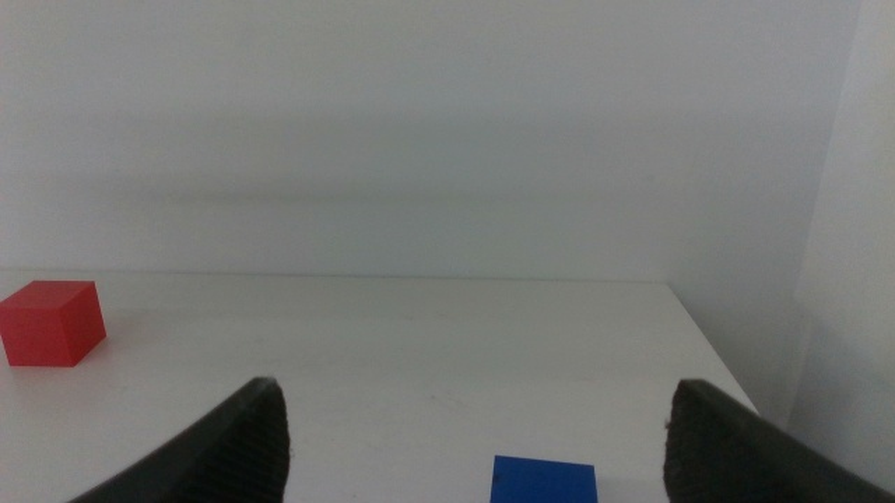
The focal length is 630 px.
Distance, please: fingertips to the blue cube. Use a full sentence.
The separation between the fingertips and the blue cube measures 9.0 in.
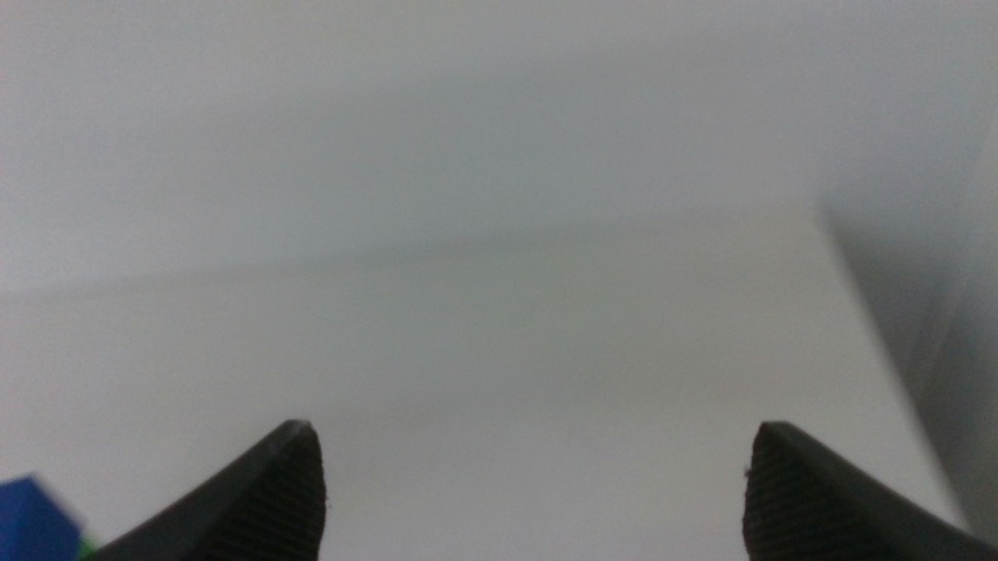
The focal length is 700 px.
Distance, please: fingertips to the blue cube. Use a full sentence.
The separation between the fingertips and the blue cube measures 13.6 in.
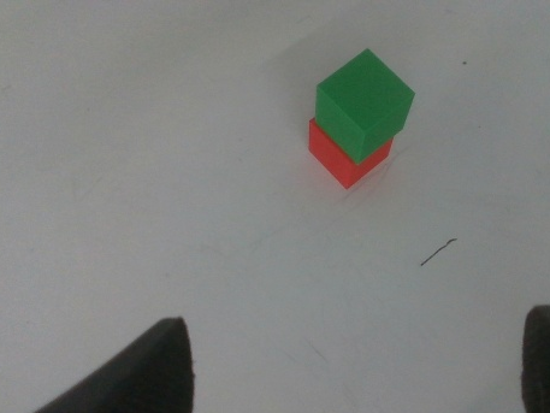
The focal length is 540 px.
Distance, please: fingertips to the green cube. Use a full sentence.
The separation between the fingertips and the green cube measures 10.3 in.
